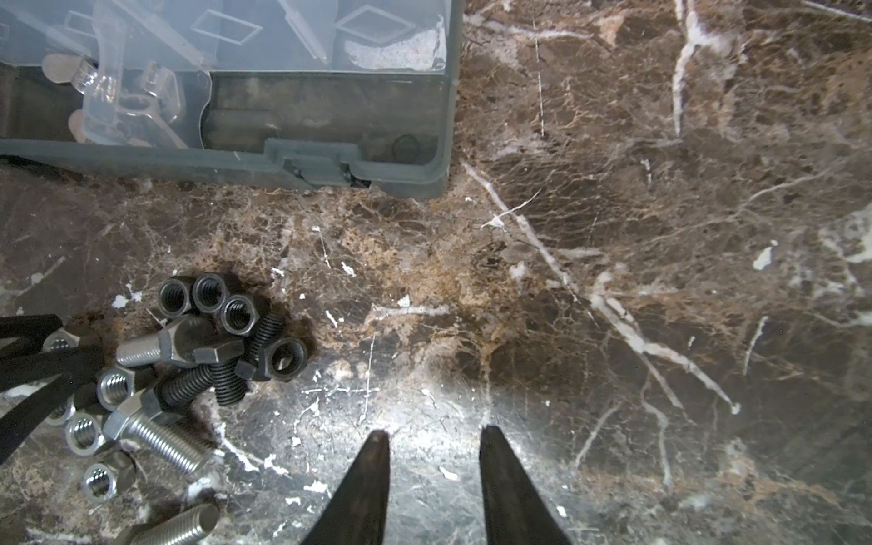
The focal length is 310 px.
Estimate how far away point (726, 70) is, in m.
0.150
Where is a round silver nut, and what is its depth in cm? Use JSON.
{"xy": [243, 309], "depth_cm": 17.2}
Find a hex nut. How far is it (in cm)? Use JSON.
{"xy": [110, 475], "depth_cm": 17.2}
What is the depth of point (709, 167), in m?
0.149
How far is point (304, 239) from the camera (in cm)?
17.4
